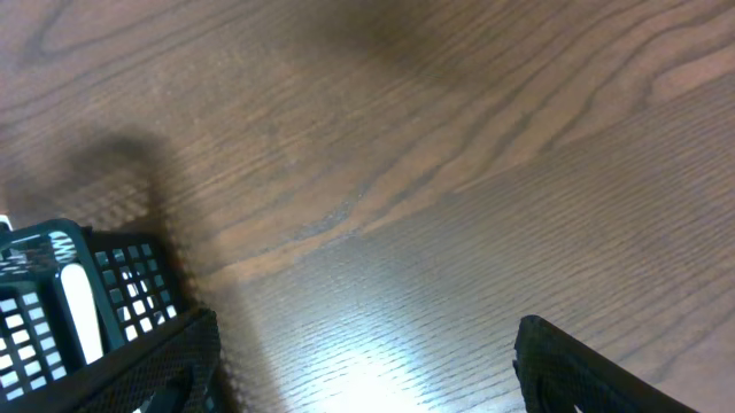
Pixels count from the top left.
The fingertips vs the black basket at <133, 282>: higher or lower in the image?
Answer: lower
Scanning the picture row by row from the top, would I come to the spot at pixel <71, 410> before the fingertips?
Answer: no
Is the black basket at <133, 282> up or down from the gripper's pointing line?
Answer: down
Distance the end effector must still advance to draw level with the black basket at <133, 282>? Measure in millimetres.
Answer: 128 millimetres
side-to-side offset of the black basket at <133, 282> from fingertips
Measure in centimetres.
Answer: left 15.3 centimetres
